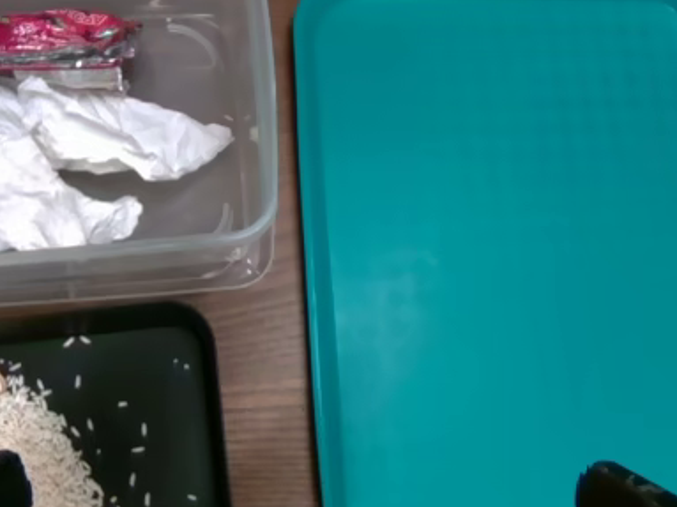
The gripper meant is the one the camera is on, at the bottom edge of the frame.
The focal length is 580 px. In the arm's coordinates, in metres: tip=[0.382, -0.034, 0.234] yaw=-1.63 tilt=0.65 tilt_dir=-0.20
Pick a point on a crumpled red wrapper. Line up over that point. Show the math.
Crumpled red wrapper: pixel (4, 36)
Where the gripper would land: (256, 417)
Offset right in the image ≈ -0.141 m
Offset up in the image ≈ 0.197 m
Image right, in the arm's axes = (cos(yaw), sin(yaw)) = (cos(-1.63), sin(-1.63)) = (-0.059, -0.998)
Image up, in the arm's axes = (-sin(yaw), cos(yaw)) = (0.998, -0.059)
Move = offset right × image right + offset up × image up = -0.141 × (-0.059, -0.998) + 0.197 × (0.998, -0.059) = (0.205, 0.129) m
Target = tip + move = (0.382, -0.034) + (0.205, 0.129) = (0.587, 0.095) m
Length of the move = √(0.205² + 0.129²) = 0.242 m
Lined up already (within 0.02 m)? 0.242 ≥ 0.02, so no
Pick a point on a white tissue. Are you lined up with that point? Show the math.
White tissue: pixel (22, 163)
Where the gripper would land: (256, 417)
Offset right in the image ≈ -0.124 m
Offset up in the image ≈ 0.126 m
Image right, in the arm's axes = (cos(yaw), sin(yaw)) = (cos(-1.63), sin(-1.63)) = (-0.059, -0.998)
Image up, in the arm's axes = (-sin(yaw), cos(yaw)) = (0.998, -0.059)
Move = offset right × image right + offset up × image up = -0.124 × (-0.059, -0.998) + 0.126 × (0.998, -0.059) = (0.133, 0.116) m
Target = tip + move = (0.382, -0.034) + (0.133, 0.116) = (0.515, 0.082) m
Length of the move = √(0.133² + 0.116²) = 0.176 m
Lined up (within 0.02 m)? 0.176 ≥ 0.02, so no
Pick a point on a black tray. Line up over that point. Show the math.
Black tray: pixel (163, 401)
Where the gripper would land: (256, 417)
Offset right in the image ≈ -0.053 m
Offset up in the image ≈ 0.008 m
Image right, in the arm's axes = (cos(yaw), sin(yaw)) = (cos(-1.63), sin(-1.63)) = (-0.059, -0.998)
Image up, in the arm's axes = (-sin(yaw), cos(yaw)) = (0.998, -0.059)
Move = offset right × image right + offset up × image up = -0.053 × (-0.059, -0.998) + 0.008 × (0.998, -0.059) = (0.011, 0.052) m
Target = tip + move = (0.382, -0.034) + (0.011, 0.052) = (0.393, 0.018) m
Length of the move = √(0.011² + 0.052²) = 0.053 m
Lined up already (within 0.02 m)? 0.053 ≥ 0.02, so no
